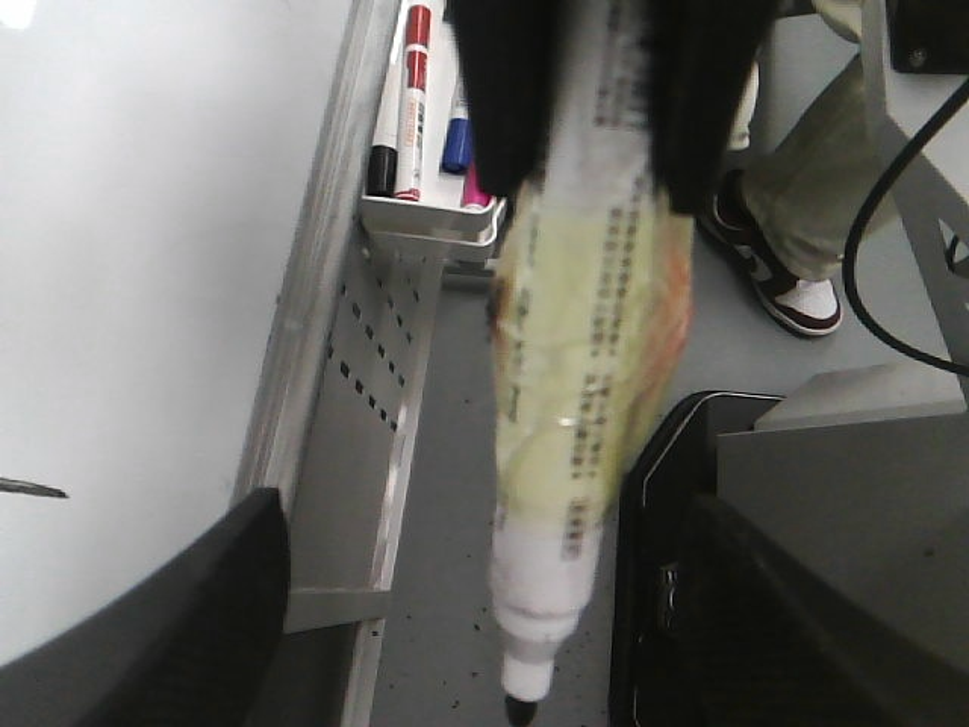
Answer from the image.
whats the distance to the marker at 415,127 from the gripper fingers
13.5 in
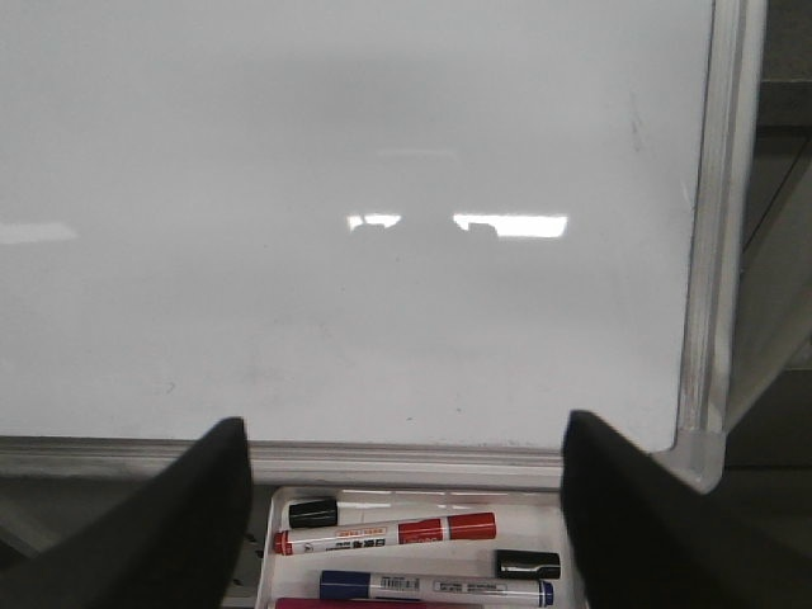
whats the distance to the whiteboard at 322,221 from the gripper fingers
6.3 in
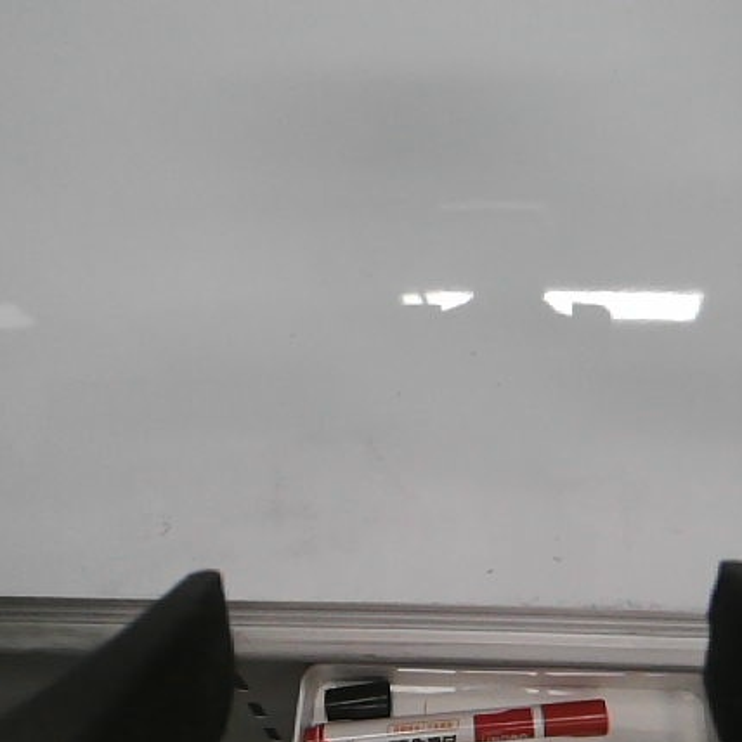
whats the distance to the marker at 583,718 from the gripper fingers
7.1 in
